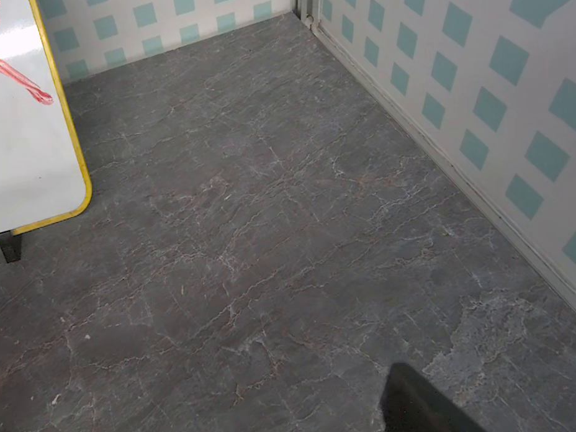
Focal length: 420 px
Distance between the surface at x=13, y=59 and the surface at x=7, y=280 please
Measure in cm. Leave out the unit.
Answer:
19.8
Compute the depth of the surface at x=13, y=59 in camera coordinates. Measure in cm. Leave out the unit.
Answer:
32.4
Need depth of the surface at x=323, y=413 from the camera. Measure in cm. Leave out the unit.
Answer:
31.8
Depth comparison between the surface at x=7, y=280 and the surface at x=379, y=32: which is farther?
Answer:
surface at x=379, y=32
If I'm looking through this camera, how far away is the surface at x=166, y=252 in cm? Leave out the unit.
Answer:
38.3
